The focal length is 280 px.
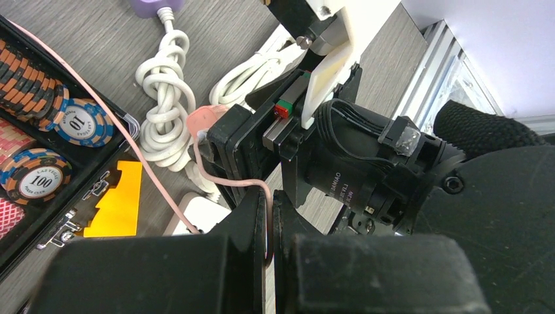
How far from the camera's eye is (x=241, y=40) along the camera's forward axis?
323 millimetres

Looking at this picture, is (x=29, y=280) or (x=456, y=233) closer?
(x=29, y=280)

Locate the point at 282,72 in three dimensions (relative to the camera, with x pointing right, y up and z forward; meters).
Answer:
(0.006, 0.098, 0.323)

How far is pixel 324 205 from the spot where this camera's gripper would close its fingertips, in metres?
0.24

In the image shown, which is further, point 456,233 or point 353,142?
point 353,142

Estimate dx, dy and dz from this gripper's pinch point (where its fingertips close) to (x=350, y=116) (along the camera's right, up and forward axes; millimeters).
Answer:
(43, 41, 7)

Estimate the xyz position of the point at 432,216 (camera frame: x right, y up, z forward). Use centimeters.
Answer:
(7.0, -2.7, 12.6)

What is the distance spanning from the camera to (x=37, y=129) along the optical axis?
0.715ft

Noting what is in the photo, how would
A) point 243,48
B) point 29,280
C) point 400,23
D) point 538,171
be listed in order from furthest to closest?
point 400,23 → point 243,48 → point 538,171 → point 29,280

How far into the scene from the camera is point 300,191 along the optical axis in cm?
17.7

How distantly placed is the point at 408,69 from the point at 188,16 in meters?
0.35

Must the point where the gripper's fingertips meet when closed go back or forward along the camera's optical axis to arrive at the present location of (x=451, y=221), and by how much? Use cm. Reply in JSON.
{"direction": "back", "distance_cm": 2.7}

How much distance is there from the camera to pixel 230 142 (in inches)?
4.95

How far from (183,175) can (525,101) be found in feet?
2.17

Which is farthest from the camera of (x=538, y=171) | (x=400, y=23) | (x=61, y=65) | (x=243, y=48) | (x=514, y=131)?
(x=400, y=23)

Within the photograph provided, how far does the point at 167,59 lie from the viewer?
9.52 inches

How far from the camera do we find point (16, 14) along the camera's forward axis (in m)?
0.23

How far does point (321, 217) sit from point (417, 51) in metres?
0.33

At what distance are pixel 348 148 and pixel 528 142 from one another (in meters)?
0.08

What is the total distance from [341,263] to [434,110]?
21.10 inches

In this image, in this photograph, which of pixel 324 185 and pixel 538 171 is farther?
pixel 324 185

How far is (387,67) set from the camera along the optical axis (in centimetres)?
44.0

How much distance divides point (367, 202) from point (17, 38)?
26.4 cm

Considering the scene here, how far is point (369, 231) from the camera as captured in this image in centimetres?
40.3

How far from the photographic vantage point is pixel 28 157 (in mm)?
202

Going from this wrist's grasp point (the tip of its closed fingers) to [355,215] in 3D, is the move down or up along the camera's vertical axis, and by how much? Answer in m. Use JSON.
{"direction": "down", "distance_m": 0.062}

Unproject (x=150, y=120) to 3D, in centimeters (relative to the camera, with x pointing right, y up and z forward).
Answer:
(-10.5, 3.1, 23.4)
